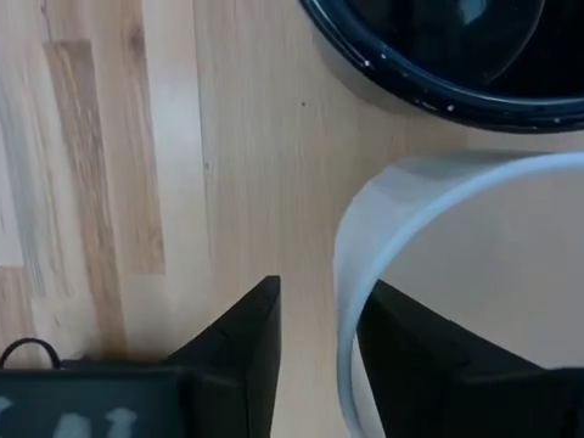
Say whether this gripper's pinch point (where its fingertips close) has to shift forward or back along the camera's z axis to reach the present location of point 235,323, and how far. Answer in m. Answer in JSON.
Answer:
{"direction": "back", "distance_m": 0.035}

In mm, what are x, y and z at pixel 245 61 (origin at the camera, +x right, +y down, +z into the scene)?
(-19, -63, 157)

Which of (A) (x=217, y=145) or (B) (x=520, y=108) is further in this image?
(A) (x=217, y=145)

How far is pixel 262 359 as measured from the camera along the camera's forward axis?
71 mm

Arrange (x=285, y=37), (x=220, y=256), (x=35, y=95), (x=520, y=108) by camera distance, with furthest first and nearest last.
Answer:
1. (x=35, y=95)
2. (x=220, y=256)
3. (x=285, y=37)
4. (x=520, y=108)

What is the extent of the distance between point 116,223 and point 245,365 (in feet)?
1.007

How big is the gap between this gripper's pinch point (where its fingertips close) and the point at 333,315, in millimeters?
73

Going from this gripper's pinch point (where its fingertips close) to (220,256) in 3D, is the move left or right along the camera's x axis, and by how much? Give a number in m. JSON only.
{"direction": "left", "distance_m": 0.038}

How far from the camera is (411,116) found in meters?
0.158

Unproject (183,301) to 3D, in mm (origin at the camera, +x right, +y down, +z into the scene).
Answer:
(-96, 72, 341)

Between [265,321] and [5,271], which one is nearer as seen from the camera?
[265,321]

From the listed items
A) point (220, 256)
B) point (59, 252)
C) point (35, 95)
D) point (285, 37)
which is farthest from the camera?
point (59, 252)

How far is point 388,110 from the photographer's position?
158 mm

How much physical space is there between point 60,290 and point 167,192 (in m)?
0.139

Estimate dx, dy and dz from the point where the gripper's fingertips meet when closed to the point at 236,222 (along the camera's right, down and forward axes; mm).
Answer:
(-31, -19, 62)

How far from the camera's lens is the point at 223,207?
6.72 inches

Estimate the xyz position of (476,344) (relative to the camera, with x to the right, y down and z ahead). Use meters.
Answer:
(0.031, 0.021, 0.066)

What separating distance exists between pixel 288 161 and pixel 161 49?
198 millimetres

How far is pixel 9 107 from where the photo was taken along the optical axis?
1.034ft

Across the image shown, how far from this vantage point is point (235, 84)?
0.159 metres

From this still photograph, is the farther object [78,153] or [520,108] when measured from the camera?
[78,153]

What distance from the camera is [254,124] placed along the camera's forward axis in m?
0.162

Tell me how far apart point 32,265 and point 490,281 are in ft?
1.189

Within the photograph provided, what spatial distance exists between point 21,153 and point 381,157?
0.311 meters

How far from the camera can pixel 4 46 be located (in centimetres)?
30.5

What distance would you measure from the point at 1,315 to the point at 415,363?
0.415m

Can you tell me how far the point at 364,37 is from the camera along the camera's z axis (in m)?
0.069
